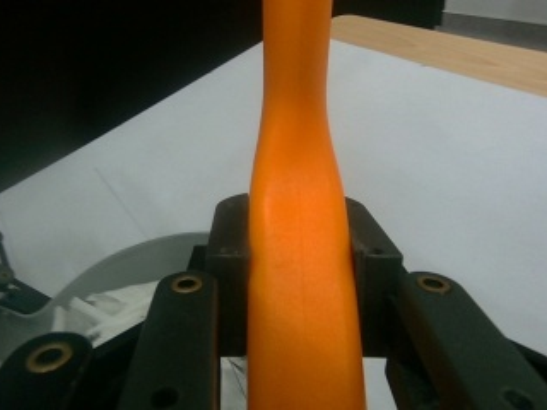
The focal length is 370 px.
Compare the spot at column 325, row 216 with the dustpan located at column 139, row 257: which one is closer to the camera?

the spot at column 325, row 216

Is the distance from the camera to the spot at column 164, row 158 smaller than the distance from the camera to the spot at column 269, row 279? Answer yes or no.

no

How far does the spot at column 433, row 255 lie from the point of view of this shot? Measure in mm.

~225 millimeters

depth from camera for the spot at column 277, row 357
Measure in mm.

~70 millimeters

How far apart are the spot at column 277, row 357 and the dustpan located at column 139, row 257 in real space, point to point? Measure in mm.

~171 millimeters

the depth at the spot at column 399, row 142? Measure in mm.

~296 millimeters

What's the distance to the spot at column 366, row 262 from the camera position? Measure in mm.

~76 millimeters

